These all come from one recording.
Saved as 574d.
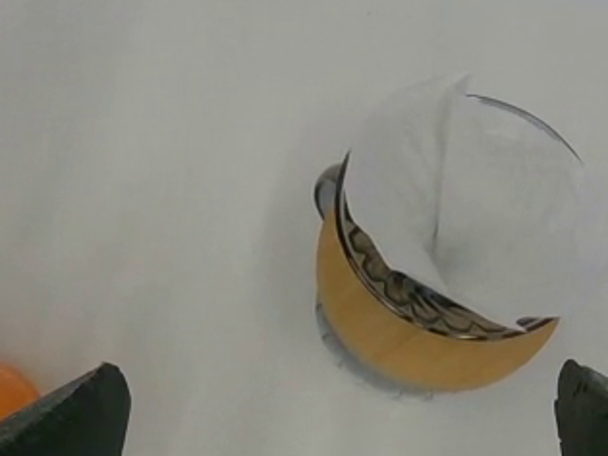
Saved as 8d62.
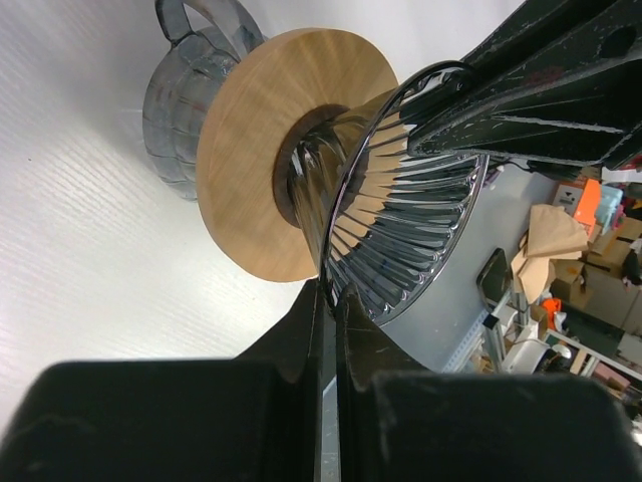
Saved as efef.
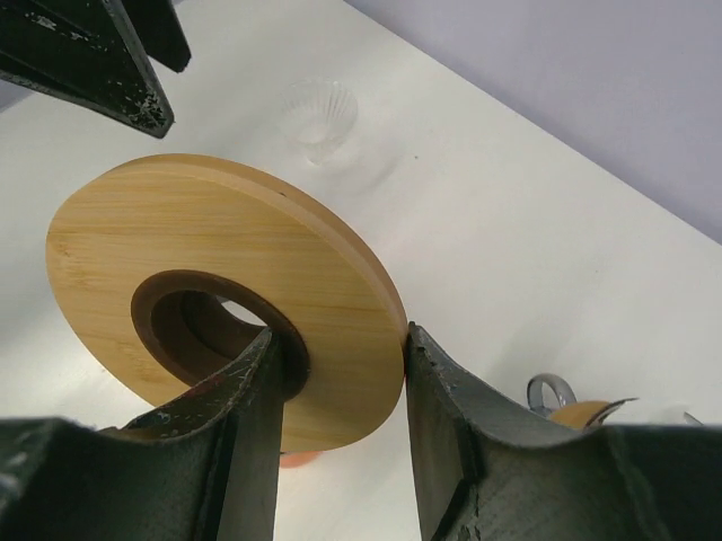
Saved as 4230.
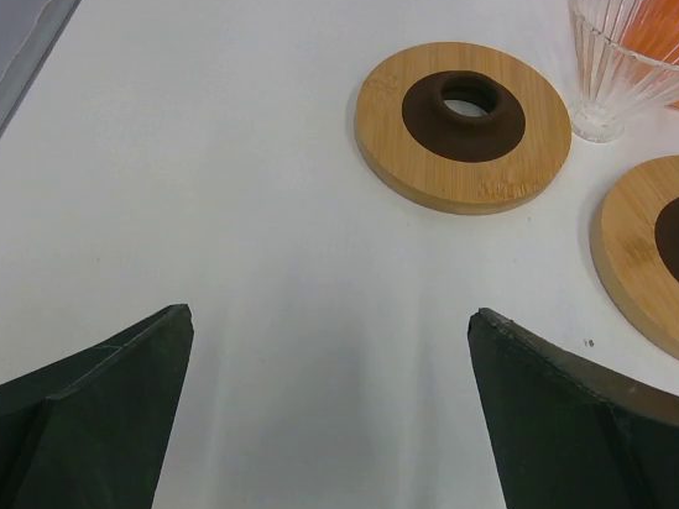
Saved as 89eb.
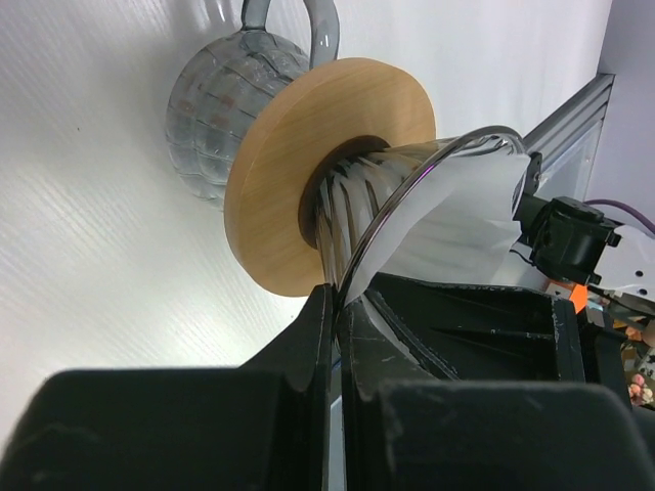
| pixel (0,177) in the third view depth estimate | 526 mm |
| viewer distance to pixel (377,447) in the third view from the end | 424 mm |
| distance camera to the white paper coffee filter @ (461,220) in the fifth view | 172 mm |
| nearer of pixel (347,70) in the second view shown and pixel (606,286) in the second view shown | pixel (347,70) in the second view shown |
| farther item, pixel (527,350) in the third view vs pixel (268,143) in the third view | pixel (268,143) in the third view |
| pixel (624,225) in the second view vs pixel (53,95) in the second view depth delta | 2368 mm |
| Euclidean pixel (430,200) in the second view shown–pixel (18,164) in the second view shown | 199 mm |
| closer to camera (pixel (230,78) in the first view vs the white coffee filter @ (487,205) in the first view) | the white coffee filter @ (487,205) in the first view |
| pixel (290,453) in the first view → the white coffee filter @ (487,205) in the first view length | 183 mm |
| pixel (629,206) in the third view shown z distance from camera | 542 mm |
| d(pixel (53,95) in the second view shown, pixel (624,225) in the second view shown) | 3162 mm |
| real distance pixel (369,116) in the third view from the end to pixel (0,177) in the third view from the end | 458 mm |
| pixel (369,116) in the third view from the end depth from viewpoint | 582 mm |
